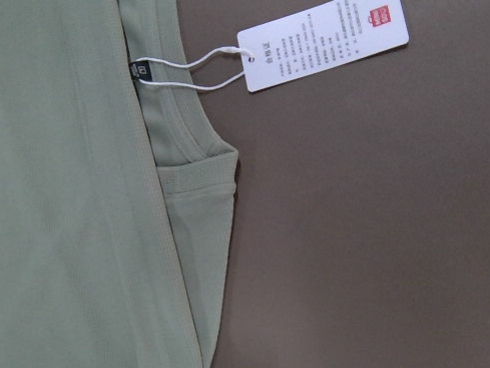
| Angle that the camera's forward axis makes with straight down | 19 degrees |
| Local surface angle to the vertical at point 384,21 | 88 degrees |
